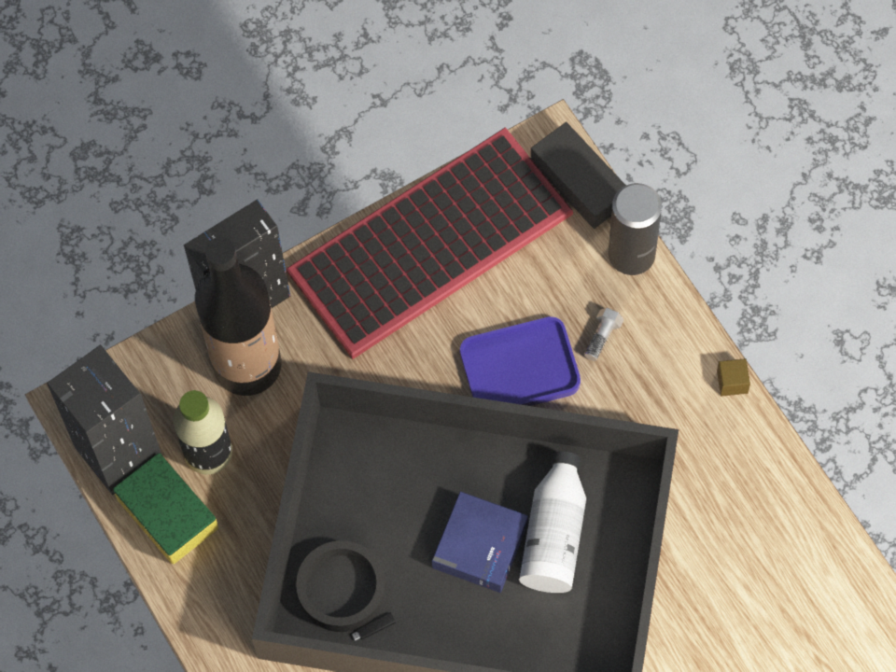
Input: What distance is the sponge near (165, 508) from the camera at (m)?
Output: Around 2.82 m
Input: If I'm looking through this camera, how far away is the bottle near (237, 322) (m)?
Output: Around 2.73 m
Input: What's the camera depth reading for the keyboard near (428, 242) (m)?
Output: Around 2.95 m
